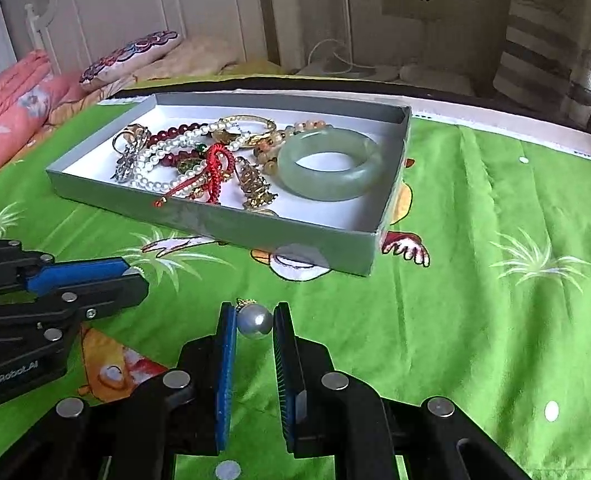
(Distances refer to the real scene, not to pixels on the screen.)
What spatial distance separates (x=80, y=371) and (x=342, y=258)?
0.15 m

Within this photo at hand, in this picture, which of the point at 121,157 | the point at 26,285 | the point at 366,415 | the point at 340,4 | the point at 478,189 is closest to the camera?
the point at 366,415

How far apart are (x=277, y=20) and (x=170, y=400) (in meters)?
1.13

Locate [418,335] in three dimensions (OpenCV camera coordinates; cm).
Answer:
(6.1, 4.6, 15.6)

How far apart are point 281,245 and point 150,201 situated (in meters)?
0.09

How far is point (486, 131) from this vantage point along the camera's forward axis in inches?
11.95

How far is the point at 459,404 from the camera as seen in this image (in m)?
0.13

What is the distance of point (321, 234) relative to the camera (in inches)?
6.81

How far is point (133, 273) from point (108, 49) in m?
1.55

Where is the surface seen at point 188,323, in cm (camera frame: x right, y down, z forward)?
(-5.5, 4.4, 16.9)

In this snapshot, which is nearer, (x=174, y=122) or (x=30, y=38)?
(x=174, y=122)

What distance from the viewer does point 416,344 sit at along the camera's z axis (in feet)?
0.50

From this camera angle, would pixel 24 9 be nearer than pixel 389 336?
No

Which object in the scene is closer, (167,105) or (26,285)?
(26,285)

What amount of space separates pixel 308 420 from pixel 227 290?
12.0 cm

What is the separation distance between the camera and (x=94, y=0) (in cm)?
103.9

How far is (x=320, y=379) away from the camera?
0.273 feet

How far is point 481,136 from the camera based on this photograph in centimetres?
29.6

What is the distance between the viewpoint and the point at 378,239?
0.545 ft

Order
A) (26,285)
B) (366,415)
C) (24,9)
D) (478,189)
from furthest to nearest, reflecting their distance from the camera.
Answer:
(24,9) → (478,189) → (26,285) → (366,415)

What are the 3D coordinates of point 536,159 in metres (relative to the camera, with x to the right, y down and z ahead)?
(0.235, -0.073, 0.263)

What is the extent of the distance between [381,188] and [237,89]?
0.975 ft

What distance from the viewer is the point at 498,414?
0.388 feet
